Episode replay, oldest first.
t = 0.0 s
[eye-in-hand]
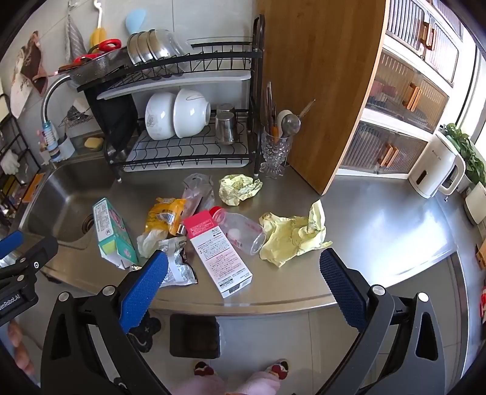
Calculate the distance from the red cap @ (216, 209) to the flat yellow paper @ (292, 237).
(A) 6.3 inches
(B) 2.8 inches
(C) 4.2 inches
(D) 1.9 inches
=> (A) 6.3 inches
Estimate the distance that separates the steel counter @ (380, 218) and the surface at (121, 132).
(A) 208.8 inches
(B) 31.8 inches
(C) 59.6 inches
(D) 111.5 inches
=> (B) 31.8 inches
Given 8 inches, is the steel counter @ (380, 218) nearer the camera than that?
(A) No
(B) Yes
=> (A) No
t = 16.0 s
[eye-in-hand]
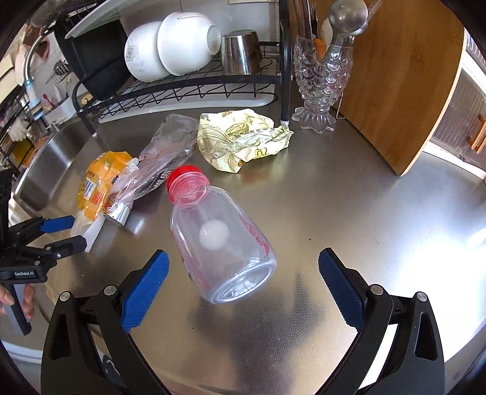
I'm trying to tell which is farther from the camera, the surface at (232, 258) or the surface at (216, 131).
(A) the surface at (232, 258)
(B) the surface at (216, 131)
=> (B) the surface at (216, 131)
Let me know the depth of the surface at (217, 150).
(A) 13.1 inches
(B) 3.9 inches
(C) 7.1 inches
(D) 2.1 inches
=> (C) 7.1 inches
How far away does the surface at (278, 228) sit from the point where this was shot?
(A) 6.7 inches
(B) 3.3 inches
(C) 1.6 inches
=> (A) 6.7 inches
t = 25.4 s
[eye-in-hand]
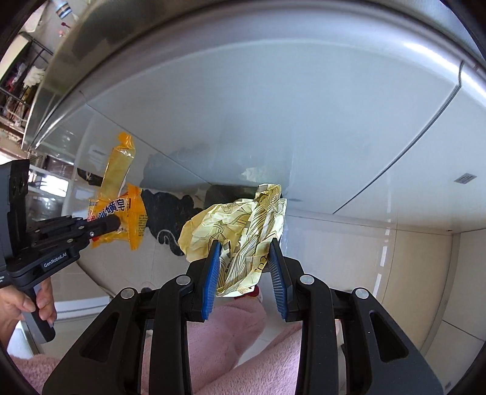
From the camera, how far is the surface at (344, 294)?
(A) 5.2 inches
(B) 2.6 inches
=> (B) 2.6 inches
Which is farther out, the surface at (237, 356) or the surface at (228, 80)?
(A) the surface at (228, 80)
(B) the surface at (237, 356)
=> (B) the surface at (237, 356)
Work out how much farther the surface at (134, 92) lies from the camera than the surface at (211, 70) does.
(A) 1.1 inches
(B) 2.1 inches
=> (A) 1.1 inches
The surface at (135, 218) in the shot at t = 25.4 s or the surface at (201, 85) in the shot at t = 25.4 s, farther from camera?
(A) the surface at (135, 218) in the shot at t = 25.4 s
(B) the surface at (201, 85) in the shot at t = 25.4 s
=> (A) the surface at (135, 218) in the shot at t = 25.4 s
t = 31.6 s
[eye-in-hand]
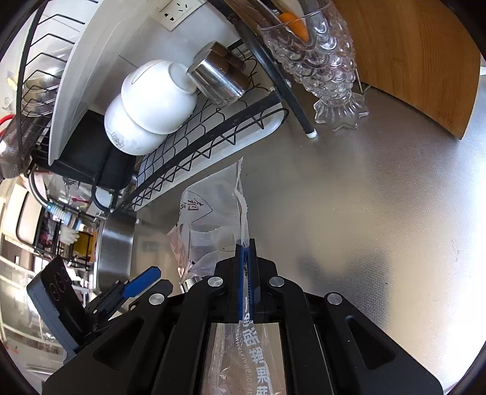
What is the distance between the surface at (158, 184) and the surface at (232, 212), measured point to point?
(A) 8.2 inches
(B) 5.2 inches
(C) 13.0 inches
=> (A) 8.2 inches
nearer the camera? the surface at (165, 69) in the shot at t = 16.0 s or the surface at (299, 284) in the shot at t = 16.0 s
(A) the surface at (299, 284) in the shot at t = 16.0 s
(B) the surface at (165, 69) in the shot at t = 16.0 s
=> (A) the surface at (299, 284) in the shot at t = 16.0 s
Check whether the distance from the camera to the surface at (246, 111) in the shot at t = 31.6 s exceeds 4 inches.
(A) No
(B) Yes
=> (B) Yes
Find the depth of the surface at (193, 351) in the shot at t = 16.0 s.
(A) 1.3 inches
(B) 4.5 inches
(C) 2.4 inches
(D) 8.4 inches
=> (B) 4.5 inches
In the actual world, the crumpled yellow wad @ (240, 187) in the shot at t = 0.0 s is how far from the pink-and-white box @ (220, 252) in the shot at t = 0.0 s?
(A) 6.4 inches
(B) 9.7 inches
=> (A) 6.4 inches
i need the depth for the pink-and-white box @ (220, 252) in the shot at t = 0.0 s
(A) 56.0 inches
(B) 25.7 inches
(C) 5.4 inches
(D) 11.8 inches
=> (D) 11.8 inches
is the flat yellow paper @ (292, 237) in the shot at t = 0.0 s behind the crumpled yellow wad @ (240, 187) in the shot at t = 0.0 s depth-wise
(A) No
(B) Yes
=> (A) No
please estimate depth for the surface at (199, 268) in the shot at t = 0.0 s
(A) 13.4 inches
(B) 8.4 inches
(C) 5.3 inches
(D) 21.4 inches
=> (A) 13.4 inches
